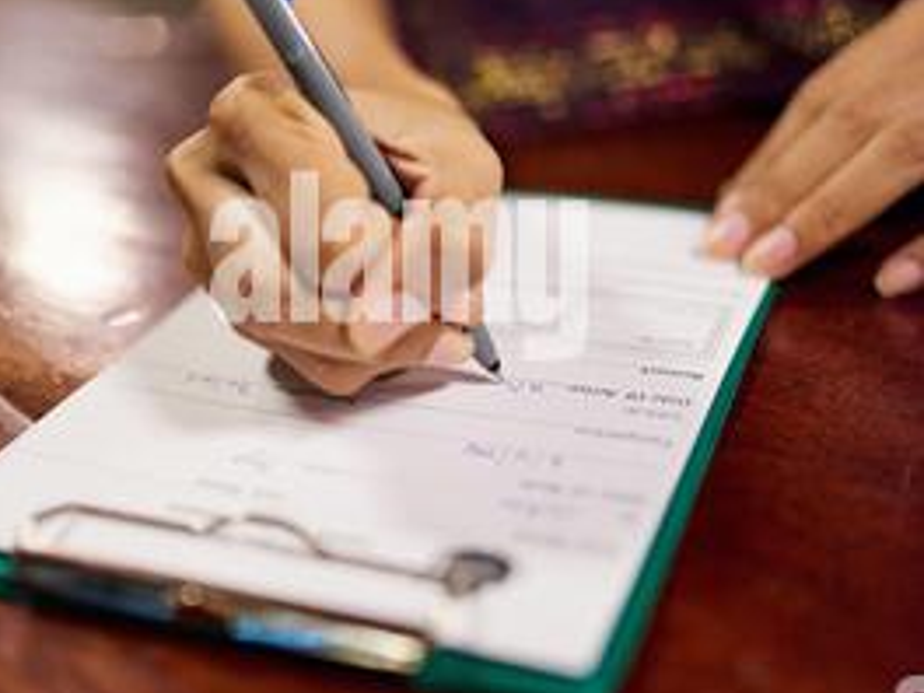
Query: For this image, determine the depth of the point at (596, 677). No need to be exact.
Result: 58 centimetres
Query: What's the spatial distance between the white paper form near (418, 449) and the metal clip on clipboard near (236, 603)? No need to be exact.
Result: 9 centimetres
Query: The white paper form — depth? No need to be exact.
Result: 68 centimetres
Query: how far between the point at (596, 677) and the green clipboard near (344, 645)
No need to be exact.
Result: 7 centimetres
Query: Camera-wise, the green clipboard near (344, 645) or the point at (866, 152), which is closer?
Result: The green clipboard near (344, 645)
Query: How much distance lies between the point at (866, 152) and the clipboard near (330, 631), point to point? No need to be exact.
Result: 32 centimetres
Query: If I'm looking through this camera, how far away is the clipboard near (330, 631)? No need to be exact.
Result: 60 centimetres
